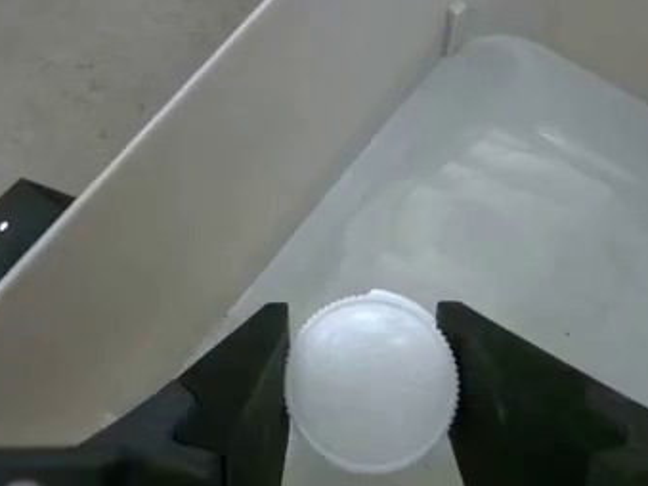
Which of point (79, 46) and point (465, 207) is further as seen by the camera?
point (79, 46)

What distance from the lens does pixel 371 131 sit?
17.8cm

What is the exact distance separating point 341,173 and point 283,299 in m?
0.039

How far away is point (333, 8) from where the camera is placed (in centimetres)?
12.2

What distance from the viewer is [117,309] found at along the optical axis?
12.0cm

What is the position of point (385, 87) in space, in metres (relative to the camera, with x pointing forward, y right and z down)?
(0.167, 0.016, -0.042)

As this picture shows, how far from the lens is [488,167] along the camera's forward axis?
17.7cm

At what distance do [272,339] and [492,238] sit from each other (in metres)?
0.098

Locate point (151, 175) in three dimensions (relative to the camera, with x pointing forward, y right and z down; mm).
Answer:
(105, -30, -12)

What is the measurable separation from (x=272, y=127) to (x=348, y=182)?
50mm

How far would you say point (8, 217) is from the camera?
58.2cm

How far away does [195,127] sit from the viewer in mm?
108

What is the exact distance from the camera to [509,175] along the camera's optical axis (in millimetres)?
176

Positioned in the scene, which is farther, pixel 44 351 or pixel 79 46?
pixel 79 46

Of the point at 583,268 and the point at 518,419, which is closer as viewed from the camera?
the point at 518,419

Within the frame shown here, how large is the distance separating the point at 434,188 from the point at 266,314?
0.089m

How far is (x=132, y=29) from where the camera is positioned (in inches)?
44.54

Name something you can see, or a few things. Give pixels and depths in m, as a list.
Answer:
- sixth bottle (373, 381): 0.088 m
